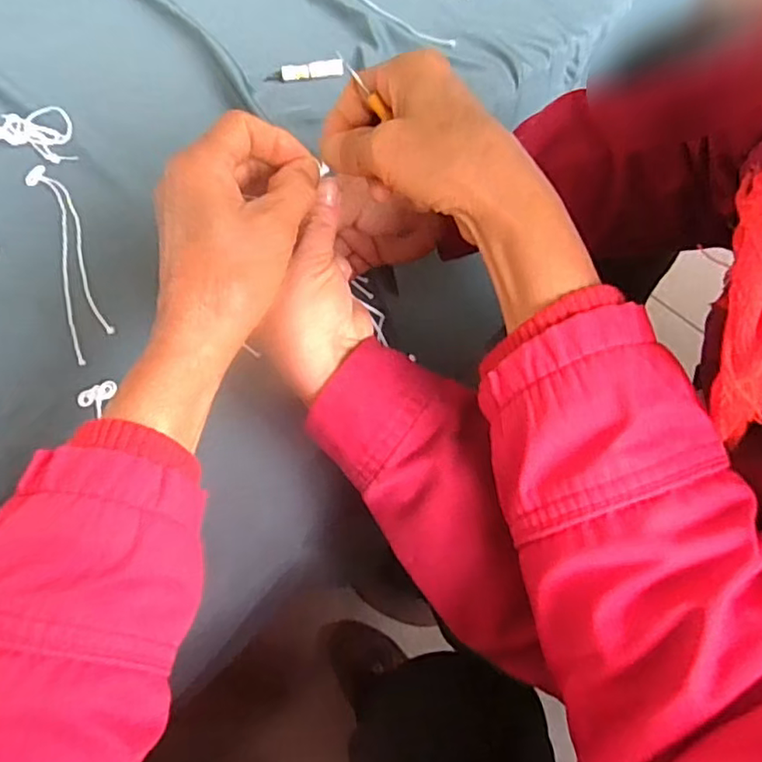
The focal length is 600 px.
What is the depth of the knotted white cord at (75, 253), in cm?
49.7
